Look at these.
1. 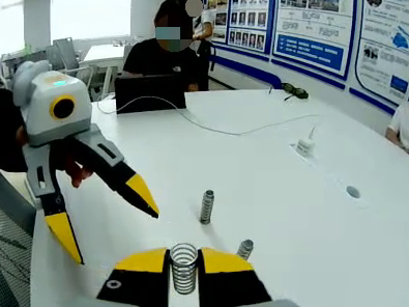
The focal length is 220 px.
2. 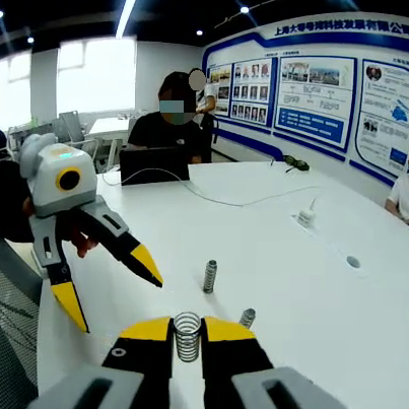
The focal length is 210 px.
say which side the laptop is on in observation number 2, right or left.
left
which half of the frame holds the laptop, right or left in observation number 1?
left
